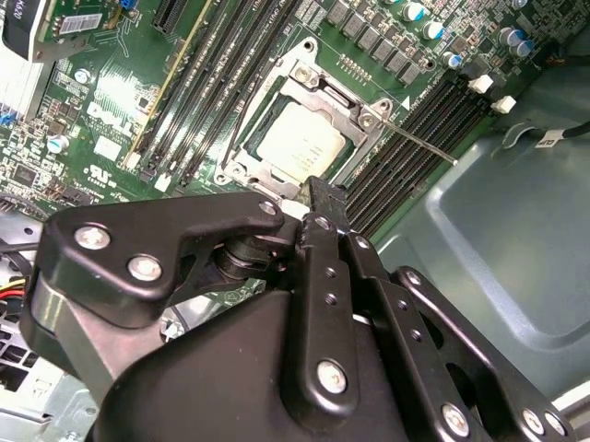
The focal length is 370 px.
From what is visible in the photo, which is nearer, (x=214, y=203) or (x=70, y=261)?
(x=70, y=261)

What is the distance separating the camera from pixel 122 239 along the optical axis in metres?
0.073

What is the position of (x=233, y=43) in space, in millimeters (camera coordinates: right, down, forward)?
(-32, -93, 191)

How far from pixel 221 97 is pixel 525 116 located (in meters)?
0.174

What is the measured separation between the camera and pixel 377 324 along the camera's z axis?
0.091 metres

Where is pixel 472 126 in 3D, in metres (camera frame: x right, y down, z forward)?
(0.109, -0.056, 0.221)

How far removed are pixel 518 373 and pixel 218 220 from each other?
0.088 metres

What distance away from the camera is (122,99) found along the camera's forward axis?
20.5 cm

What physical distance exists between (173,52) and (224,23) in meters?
0.032

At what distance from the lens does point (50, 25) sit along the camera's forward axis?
0.411 feet

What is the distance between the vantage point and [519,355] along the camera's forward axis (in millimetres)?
146

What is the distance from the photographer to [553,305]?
148mm

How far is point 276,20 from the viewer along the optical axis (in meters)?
0.188

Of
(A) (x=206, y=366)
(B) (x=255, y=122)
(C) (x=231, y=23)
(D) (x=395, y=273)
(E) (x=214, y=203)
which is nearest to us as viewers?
(A) (x=206, y=366)

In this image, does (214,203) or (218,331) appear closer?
(218,331)

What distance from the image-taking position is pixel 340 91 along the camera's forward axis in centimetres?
20.5

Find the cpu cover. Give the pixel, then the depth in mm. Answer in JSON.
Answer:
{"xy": [318, 92], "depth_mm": 203}
